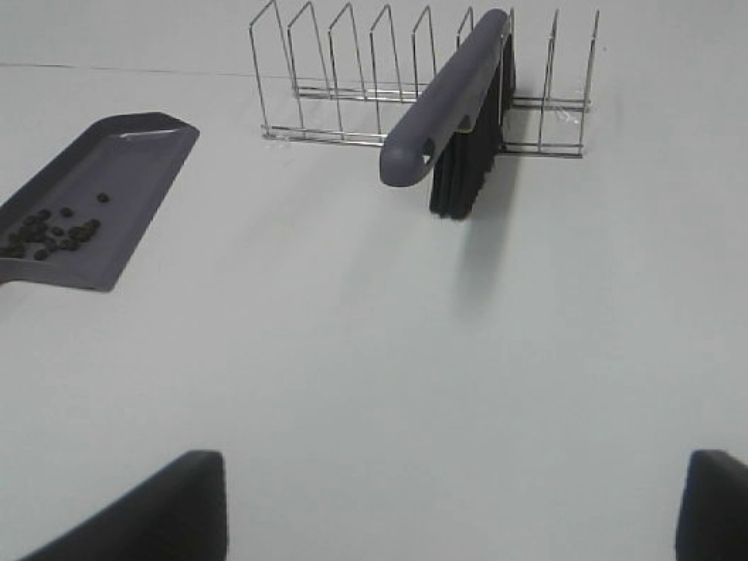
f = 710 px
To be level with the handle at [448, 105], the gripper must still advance 14.7 in.
